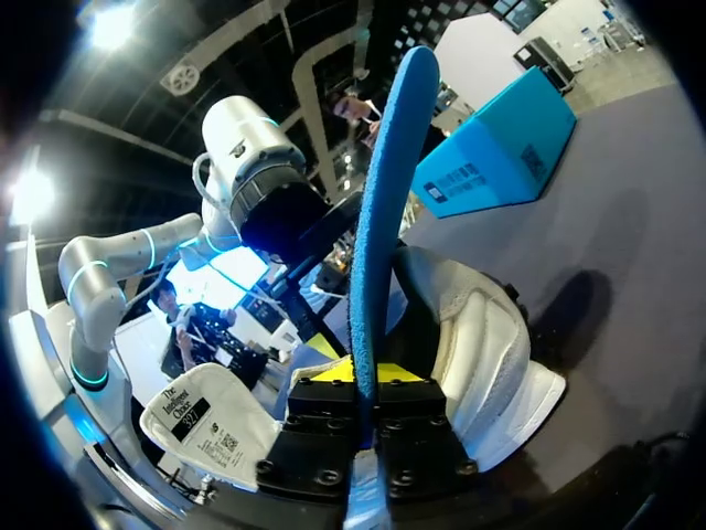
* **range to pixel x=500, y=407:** 8.8cm
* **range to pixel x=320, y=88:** 468.9cm
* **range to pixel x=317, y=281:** 278.5cm
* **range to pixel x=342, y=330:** 54.5cm
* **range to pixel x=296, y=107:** 475.4cm
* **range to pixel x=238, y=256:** 165.9cm
